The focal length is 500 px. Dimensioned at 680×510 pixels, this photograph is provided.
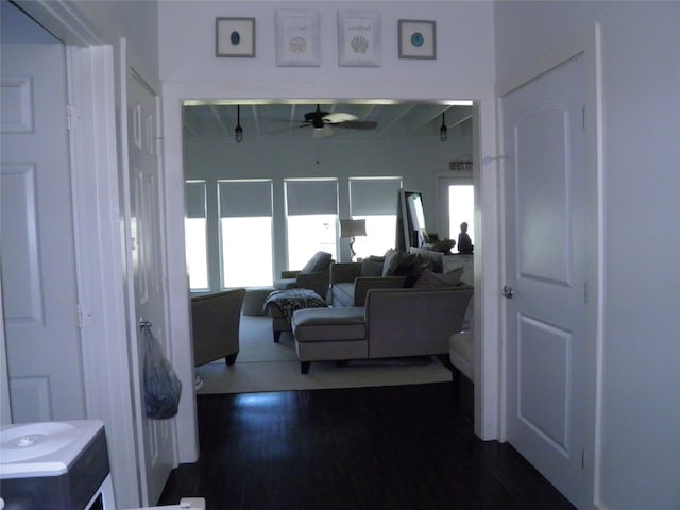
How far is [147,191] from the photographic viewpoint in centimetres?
240

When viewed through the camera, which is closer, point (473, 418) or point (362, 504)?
point (362, 504)

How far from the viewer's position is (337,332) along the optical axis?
431 cm

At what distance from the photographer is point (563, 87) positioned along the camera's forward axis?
2223mm

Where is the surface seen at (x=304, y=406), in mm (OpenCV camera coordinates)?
(-260, 1106, 3635)

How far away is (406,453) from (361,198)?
5.85m

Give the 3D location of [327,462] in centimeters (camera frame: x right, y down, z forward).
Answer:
(-7, 116, 277)

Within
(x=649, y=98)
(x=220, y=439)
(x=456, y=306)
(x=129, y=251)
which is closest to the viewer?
(x=649, y=98)

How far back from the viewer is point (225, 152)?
8.00 meters

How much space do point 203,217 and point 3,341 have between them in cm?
683

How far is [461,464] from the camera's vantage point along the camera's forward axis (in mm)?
2707

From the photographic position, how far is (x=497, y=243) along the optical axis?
2.90 meters

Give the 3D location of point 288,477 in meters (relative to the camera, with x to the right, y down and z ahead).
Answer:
(-0.27, 1.17, 2.61)

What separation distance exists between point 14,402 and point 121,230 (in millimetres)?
739

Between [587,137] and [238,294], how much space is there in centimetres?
319

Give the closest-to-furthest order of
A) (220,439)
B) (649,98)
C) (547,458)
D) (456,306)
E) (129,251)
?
(649,98)
(129,251)
(547,458)
(220,439)
(456,306)

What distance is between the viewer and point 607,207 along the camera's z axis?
1943 millimetres

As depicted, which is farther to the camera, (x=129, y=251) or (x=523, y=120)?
(x=523, y=120)

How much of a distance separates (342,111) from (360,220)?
1.87 metres

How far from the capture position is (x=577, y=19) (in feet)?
6.81

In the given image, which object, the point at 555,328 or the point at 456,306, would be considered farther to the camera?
the point at 456,306

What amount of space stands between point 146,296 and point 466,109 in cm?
556

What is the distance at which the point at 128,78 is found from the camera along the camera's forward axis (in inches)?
82.0
